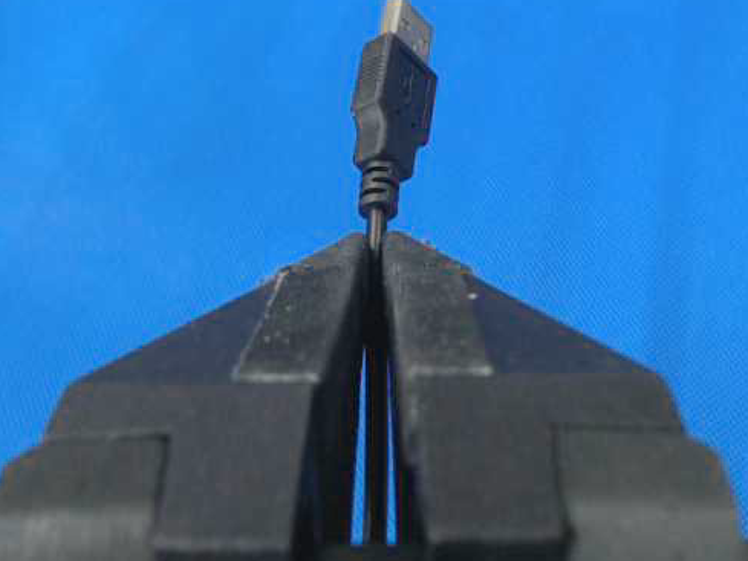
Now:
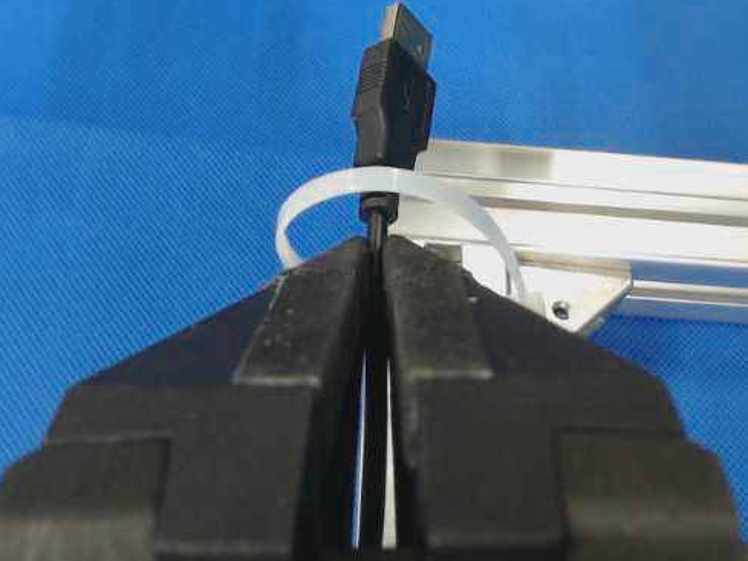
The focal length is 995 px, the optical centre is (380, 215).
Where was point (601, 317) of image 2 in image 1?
out of view
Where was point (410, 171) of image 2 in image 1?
moved
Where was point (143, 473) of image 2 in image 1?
on the gripper
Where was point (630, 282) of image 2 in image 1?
out of view
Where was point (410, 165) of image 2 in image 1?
moved
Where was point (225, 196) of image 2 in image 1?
out of view
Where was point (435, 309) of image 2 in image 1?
on the gripper
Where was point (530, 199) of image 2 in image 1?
out of view
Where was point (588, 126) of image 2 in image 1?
out of view
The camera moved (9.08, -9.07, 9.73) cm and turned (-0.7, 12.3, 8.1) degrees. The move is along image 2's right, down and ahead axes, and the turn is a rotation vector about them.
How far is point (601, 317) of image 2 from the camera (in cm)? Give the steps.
Same point in image 1: out of view, so can't triangulate
Estimated depth ≈ 22.0 cm
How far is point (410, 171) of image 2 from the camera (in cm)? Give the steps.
Same point in image 1: it moved, so can't triangulate
Estimated depth ≈ 15.4 cm
